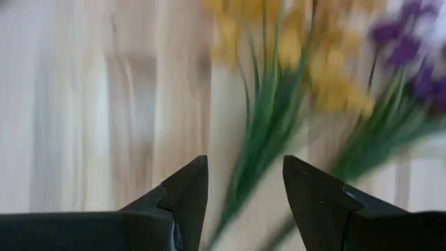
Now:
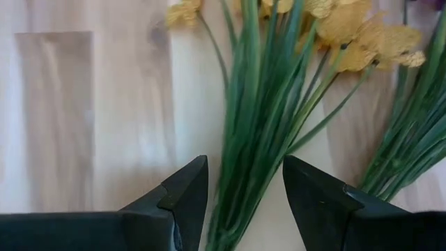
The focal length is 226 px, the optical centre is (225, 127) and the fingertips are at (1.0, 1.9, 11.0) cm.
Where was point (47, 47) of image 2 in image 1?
[127, 65]
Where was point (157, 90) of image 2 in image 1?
[199, 106]
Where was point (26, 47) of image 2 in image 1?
[111, 63]
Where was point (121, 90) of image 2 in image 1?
[175, 102]
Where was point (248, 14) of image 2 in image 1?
[271, 61]
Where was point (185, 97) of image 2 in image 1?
[218, 113]
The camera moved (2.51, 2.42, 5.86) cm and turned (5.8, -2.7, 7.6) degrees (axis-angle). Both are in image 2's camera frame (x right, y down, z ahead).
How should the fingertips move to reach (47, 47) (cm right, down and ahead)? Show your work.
In image 1: (127, 65)
Lens distortion: small
With the camera's turn undone = (127, 65) rotated by (-5.8, 2.7, -7.6) degrees = (136, 102)
Shift in x = 136 - 47 = 89 px
Pixels from centre = 136 - 225 = -89 px
Depth = (focal length * move right - pixels from centre * move ahead) / shift = (226 * 2.51 - (-89) * 5.86) / 89 = (567.26 - (-521.54)) / 89 = 1088.8 / 89 = 12.2 cm
Right of the camera = (x - centre x) * depth / focal length = (47 - 225) * 12.2 / 226 = -9.6 cm
Down from the camera = (y - centre y) * depth / focal length = (47 - 127) * 12.2 / 226 = -4.3 cm
Offset = (right, down, depth) - fingertips = (-9.6, -4.3, 12.2) - (1.0, 1.9, 11.0) = (-10.6, -6.2, 1.2) cm
Would closing now pinch that exact spot? no
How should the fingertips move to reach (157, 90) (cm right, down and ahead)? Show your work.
In image 1: (199, 106)
Lens distortion: small
With the camera's turn undone = (199, 106) rotated by (-5.8, 2.7, -7.6) degrees = (209, 132)
Shift in x = 209 - 157 = 52 px
Pixels from centre = 209 - 225 = -16 px
Depth = (focal length * move right - pixels from centre * move ahead) / shift = (226 * 2.51 - (-16) * 5.86) / 52 = (567.26 - (-93.76)) / 52 = 661.02 / 52 = 12.7 cm
Right of the camera = (x - centre x) * depth / focal length = (157 - 225) * 12.7 / 226 = -3.8 cm
Down from the camera = (y - centre y) * depth / focal length = (90 - 127) * 12.7 / 226 = -2.1 cm
Offset = (right, down, depth) - fingertips = (-3.8, -2.1, 12.7) - (1.0, 1.9, 11.0) = (-4.8, -4.0, 1.7) cm
Would closing now pinch that exact spot? no
